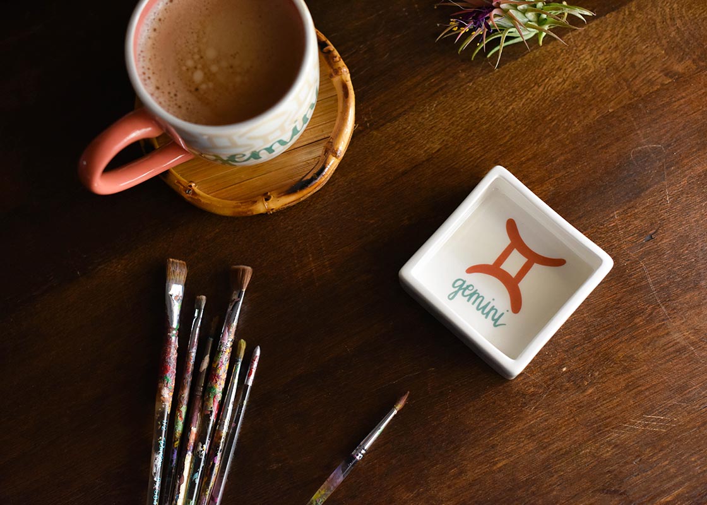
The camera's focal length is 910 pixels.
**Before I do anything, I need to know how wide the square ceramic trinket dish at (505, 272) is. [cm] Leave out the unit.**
9.4

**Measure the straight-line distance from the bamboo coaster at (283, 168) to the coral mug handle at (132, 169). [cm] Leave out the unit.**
8.6

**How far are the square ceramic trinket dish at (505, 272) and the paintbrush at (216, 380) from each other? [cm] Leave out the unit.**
17.1

